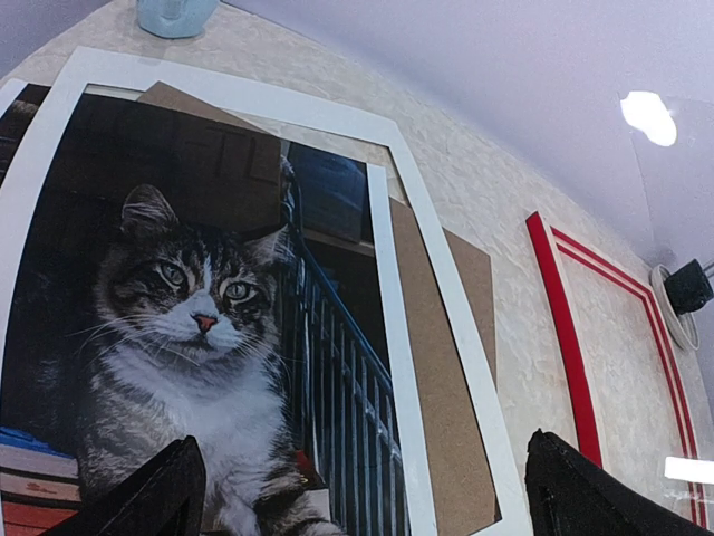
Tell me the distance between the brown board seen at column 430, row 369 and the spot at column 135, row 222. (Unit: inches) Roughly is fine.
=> 7 inches
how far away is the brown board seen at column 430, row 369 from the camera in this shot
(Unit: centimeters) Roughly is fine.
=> 23 centimeters
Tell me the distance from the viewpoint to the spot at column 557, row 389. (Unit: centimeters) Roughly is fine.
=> 29 centimeters
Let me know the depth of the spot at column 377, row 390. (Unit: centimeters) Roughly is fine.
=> 21 centimeters
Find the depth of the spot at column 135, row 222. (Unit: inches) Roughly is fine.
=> 7 inches
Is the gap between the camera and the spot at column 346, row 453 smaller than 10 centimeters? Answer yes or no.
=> no
